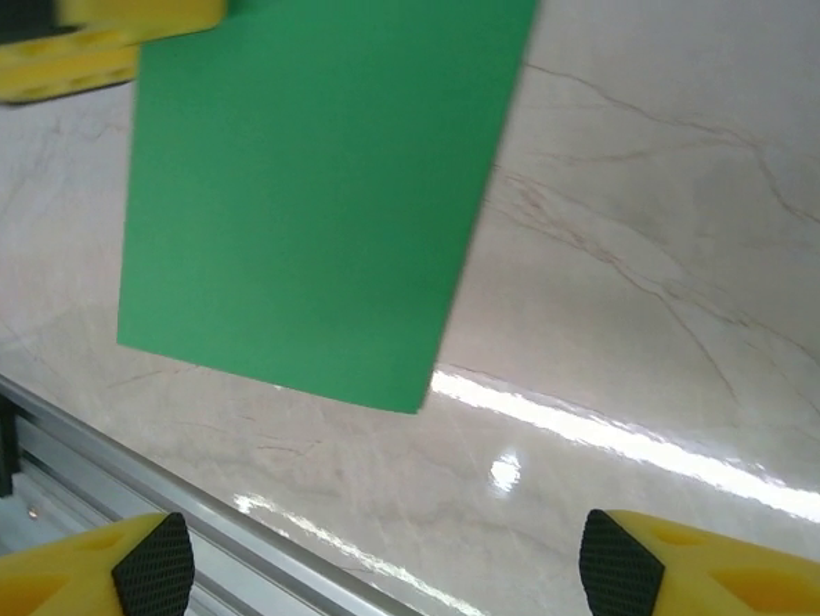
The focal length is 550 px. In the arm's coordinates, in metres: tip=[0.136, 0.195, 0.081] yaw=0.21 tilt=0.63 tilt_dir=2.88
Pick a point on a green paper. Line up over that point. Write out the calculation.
Green paper: pixel (317, 137)
Where the gripper would land: (528, 413)
Error right in the image ≈ -0.045 m
Error up in the image ≈ 0.075 m
Image right, in the arm's axes = (cos(yaw), sin(yaw)) = (cos(0.21), sin(0.21)) = (0.978, 0.208)
Image up, in the arm's axes = (-sin(yaw), cos(yaw)) = (-0.208, 0.978)
Move = error right × image right + error up × image up = -0.045 × (0.978, 0.208) + 0.075 × (-0.208, 0.978) = (-0.060, 0.064) m
New position = tip + move = (0.136, 0.195) + (-0.060, 0.064) = (0.076, 0.259) m
Distance to move = √((-0.060)² + 0.064²) = 0.088 m
Lined up already (within 0.02 m)? 0.088 ≥ 0.02, so no
